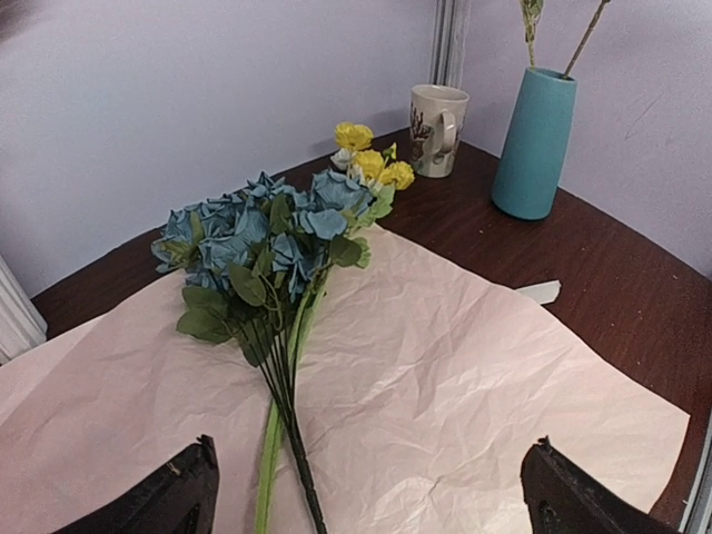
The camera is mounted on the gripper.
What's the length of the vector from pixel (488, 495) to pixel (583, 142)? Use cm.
Looks like 61.3 cm.
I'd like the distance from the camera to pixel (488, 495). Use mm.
238 mm from the camera.
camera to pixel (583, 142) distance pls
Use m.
Estimated at 0.576 m.
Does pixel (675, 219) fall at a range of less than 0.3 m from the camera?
nope
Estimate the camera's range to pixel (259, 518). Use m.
It's about 0.223 m away.
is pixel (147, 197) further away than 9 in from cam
yep
